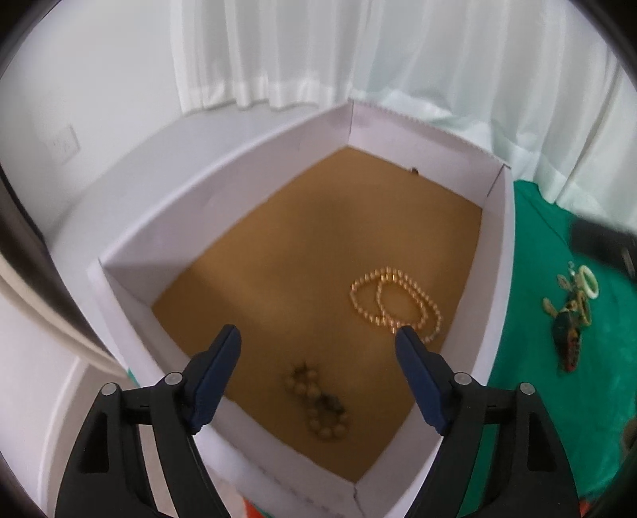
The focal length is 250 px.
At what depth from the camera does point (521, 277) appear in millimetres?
260

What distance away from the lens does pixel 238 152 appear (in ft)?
0.770

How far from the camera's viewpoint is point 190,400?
0.204 feet

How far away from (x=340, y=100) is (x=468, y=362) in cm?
62.5

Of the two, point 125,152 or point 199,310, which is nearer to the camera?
point 199,310

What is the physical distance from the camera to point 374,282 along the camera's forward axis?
246 millimetres

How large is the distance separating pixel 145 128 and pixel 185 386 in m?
0.804

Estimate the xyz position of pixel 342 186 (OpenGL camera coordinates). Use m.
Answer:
(0.038, 0.114, -0.337)

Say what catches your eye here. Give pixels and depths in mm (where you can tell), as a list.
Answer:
- pale bangle [589,281]
- white box [496,279]: 160 mm
- gold chain necklace [393,305]
- green cloth [557,398]
- brown bead bracelet [318,403]

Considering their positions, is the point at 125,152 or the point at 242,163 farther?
the point at 125,152

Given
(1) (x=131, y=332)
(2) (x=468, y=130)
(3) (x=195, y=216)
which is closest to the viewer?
(1) (x=131, y=332)

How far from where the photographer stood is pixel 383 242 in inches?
10.96

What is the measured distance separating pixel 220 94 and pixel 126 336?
0.776 m

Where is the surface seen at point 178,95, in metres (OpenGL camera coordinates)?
(-0.445, 0.554, -0.559)

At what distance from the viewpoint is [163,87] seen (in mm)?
493

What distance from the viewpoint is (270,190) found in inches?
12.20

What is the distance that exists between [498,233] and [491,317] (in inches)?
4.62

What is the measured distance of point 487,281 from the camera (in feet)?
0.584
